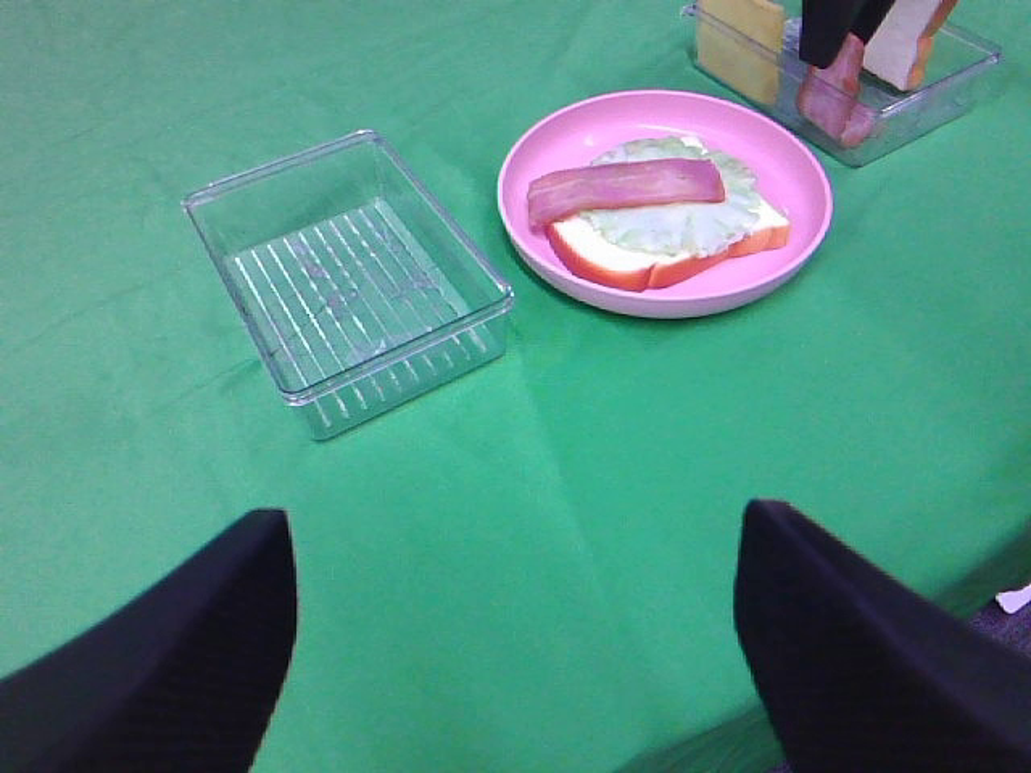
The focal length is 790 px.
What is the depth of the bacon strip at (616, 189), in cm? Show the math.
Real size ~ 12.4 cm
Opposite edges: (528, 204), (719, 173)
Apparent size = sqrt((719 - 528)**2 + (204 - 173)**2) = 193 px
Distance from the camera = focal length * real size / apparent size = 790 * 12.4 / 193 = 50.8 cm
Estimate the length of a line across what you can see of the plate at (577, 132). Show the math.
Real size ~ 20.7 cm
Opposite edges: (498, 203), (832, 203)
Apparent size = 832 - 498 = 334 px
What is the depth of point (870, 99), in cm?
61.5
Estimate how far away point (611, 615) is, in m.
0.362
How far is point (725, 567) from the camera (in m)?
0.375
